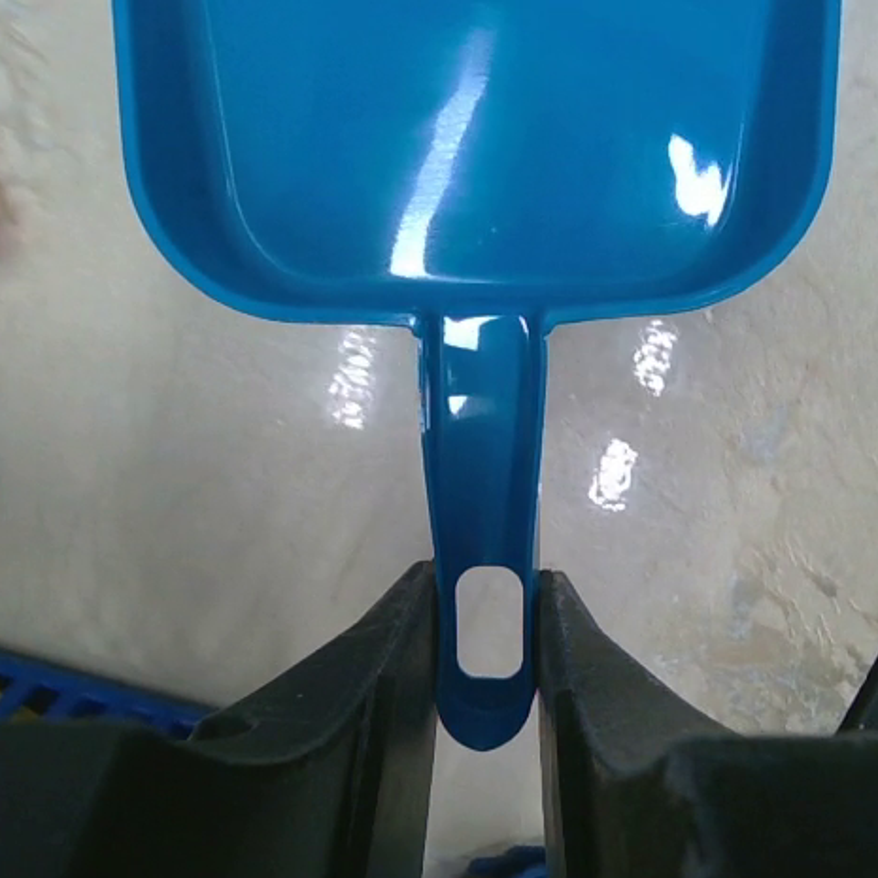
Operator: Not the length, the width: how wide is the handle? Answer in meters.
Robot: 0.018 m
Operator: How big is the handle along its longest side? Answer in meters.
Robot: 0.080 m
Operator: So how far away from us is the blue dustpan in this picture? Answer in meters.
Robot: 0.135 m
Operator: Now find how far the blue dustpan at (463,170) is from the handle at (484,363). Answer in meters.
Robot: 0.038 m
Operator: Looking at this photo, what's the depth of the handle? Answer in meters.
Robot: 0.126 m
